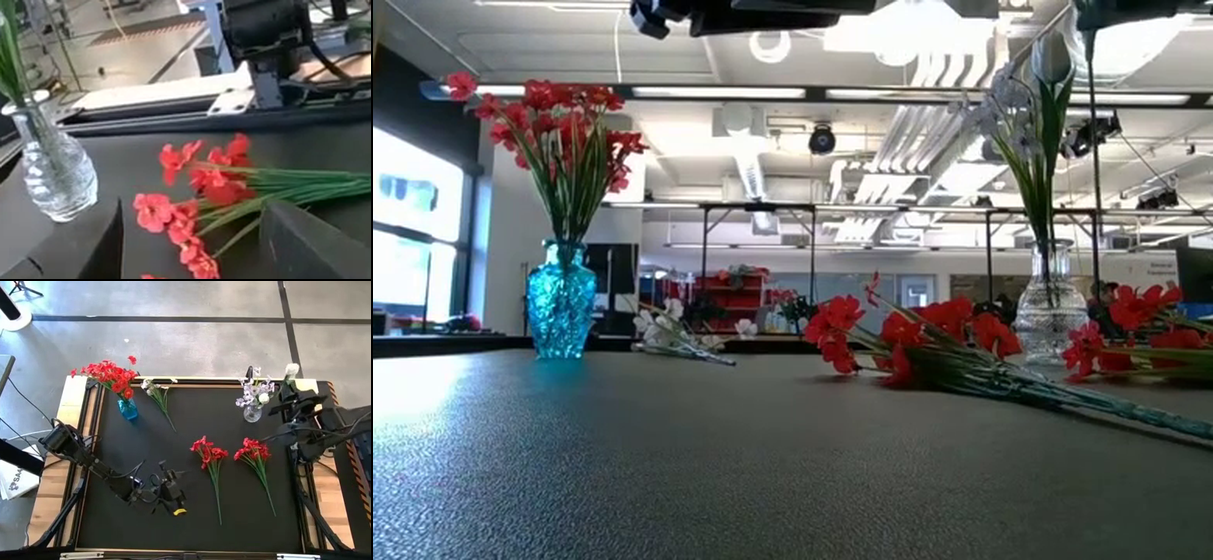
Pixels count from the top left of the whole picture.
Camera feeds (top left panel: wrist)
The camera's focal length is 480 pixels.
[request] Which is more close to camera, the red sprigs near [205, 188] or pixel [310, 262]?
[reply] pixel [310, 262]
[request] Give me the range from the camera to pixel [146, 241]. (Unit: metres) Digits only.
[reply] 0.436
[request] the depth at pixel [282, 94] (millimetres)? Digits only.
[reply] 550
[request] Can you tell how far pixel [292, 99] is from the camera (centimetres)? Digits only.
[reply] 55.3
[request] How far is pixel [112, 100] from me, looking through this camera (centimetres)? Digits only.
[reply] 75.8
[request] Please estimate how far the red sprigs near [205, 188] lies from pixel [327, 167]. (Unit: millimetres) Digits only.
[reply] 120
